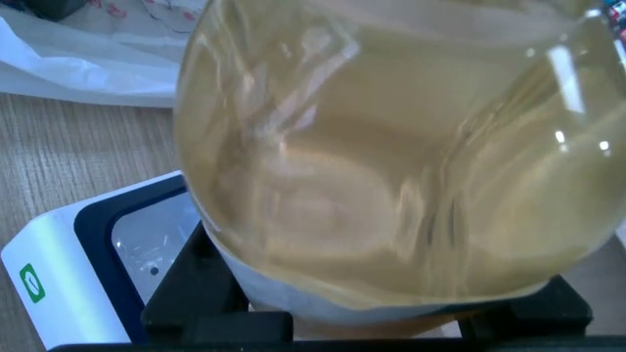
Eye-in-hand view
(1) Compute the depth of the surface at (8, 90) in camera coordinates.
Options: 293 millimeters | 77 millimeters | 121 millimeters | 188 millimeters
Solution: 188 millimeters
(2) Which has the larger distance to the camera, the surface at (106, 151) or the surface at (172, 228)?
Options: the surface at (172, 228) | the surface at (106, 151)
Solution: the surface at (106, 151)
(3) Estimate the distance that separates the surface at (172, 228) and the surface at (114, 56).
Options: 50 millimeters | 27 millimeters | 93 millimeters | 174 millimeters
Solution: 174 millimeters
